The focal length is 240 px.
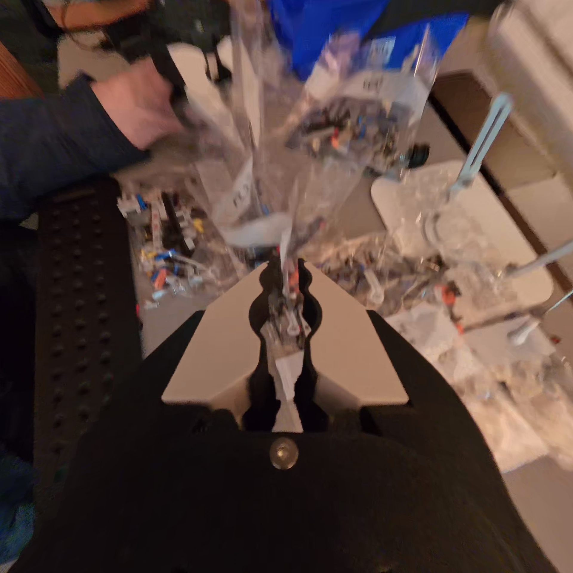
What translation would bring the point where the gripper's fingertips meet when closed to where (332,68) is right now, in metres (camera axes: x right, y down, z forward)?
(0.068, -0.313, 0.209)

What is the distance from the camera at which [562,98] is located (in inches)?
5.95

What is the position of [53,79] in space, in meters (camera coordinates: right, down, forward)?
(-1.372, -1.217, 1.416)

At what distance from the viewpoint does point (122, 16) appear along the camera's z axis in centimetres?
43.4

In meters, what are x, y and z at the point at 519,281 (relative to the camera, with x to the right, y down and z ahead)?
(0.289, -0.006, 0.298)

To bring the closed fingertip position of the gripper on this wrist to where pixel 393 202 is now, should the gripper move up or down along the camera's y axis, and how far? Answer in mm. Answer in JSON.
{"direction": "up", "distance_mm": 102}

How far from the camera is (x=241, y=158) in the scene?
191mm

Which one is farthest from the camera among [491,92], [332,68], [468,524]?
[491,92]

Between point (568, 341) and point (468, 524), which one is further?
point (568, 341)

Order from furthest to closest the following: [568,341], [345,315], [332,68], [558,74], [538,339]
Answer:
[332,68]
[568,341]
[538,339]
[558,74]
[345,315]

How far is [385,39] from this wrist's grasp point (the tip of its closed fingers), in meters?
0.425

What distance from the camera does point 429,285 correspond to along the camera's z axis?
0.247m

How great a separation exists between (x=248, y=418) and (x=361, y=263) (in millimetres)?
204

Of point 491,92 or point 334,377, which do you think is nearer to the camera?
point 334,377

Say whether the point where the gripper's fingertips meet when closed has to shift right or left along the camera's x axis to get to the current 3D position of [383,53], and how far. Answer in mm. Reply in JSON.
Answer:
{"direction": "right", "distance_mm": 139}

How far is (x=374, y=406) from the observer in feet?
0.204

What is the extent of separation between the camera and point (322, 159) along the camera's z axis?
349 mm

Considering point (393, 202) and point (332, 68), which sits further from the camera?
point (332, 68)

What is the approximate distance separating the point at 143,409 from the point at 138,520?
24mm

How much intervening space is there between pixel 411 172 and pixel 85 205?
44.0cm

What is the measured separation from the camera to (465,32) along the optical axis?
47.6 cm

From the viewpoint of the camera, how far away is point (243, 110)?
18.7 centimetres

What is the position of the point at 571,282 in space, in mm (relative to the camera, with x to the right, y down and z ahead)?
(360, -5, 304)

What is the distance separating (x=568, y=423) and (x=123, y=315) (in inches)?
17.93

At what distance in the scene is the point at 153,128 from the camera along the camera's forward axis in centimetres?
29.4

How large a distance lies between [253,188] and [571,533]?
419 millimetres

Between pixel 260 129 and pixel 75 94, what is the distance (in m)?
0.231
